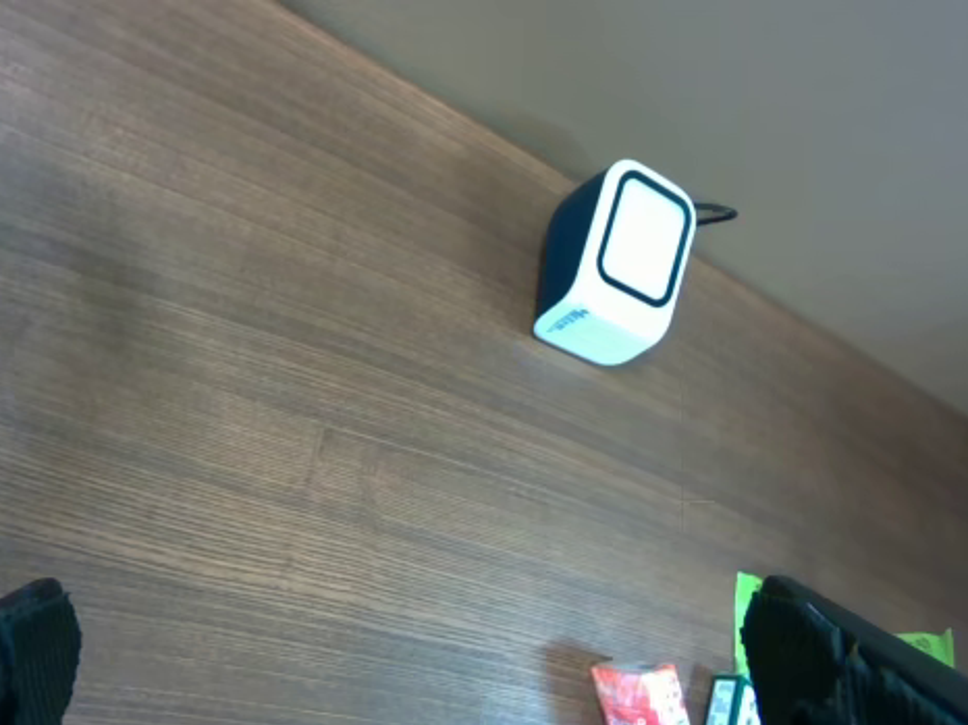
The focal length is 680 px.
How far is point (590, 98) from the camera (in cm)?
50.4
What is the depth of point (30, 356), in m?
0.33
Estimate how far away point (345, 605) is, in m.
0.37
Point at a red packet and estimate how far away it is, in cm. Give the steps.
Pixel: (642, 703)
Edge pixels: (601, 705), (684, 705)
Span in the image = 684 − 601 = 83 px
Actual span ≈ 5.1 cm
Distance from the camera = focal length × actual span / span in the image = 680 × 5.1 / 83 = 41.8 cm
